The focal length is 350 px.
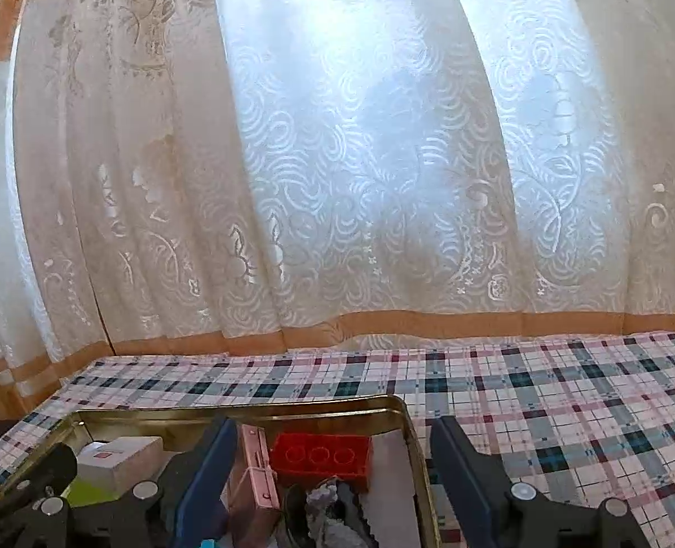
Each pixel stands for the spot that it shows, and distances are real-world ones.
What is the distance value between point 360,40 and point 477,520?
0.412 meters

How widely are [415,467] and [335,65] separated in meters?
0.394

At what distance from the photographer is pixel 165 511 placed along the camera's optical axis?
57 millimetres

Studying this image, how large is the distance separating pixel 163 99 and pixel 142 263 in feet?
0.718

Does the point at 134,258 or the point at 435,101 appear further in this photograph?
the point at 134,258

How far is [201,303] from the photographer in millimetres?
425

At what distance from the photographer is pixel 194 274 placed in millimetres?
416

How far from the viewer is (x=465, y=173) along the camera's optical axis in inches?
12.39

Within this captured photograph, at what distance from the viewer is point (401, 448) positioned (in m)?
0.204

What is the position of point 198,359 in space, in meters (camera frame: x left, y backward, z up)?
(0.184, -0.422, -0.109)

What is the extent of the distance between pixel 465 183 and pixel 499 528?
1.031 feet

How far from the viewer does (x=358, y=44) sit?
1.067ft

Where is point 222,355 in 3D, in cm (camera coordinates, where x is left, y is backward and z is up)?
(15.0, -42.4, -10.2)

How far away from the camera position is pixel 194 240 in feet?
1.320

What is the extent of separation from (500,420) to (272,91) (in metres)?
0.372

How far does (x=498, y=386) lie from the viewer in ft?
0.924

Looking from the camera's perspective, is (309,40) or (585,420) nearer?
(585,420)

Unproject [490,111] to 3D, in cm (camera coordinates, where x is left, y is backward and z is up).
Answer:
(-14.7, -28.9, 16.4)

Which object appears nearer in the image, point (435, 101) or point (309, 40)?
point (435, 101)

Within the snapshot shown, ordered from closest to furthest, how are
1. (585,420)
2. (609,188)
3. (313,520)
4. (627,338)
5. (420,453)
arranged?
(313,520)
(420,453)
(585,420)
(609,188)
(627,338)

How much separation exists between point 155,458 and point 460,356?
30.5 centimetres

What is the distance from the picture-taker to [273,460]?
190mm

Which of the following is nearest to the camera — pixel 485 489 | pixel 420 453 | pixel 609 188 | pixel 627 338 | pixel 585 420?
pixel 485 489
